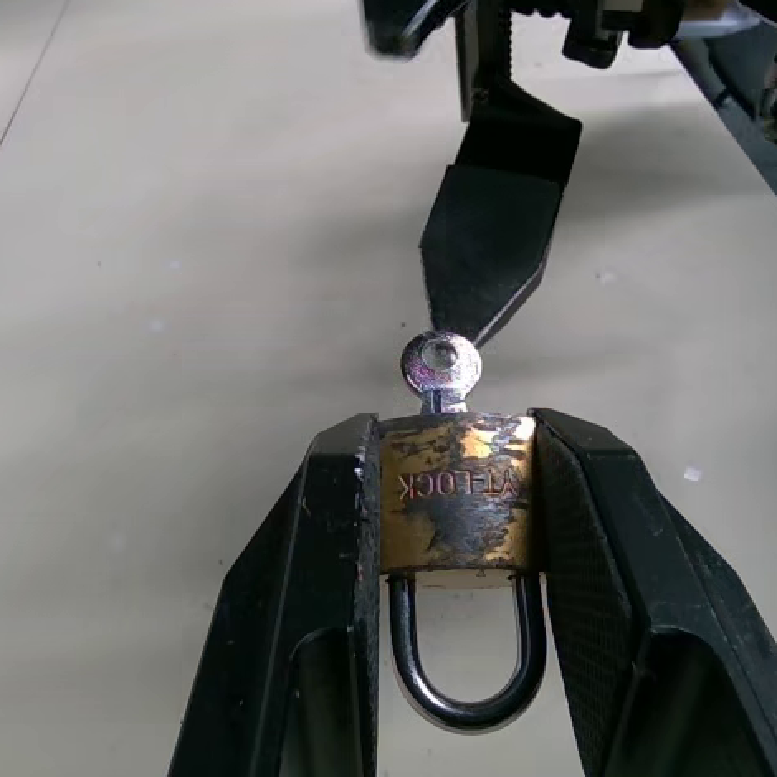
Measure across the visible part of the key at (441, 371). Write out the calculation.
Actual span ≈ 1.3 cm
Endpoints: (402, 371), (481, 371)
Apparent span = 481 − 402 = 79 px
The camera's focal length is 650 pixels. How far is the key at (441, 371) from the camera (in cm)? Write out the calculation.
Distance from the camera = focal length × actual span ÷ apparent span = 650 × 1.3 ÷ 79 = 10.7 cm
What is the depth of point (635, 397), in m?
0.232
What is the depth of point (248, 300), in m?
0.264
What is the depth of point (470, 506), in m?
0.086
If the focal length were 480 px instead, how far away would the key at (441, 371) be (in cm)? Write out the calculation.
Distance from the camera = focal length × actual span ÷ apparent span = 480 × 1.3 ÷ 79 = 7.9 cm
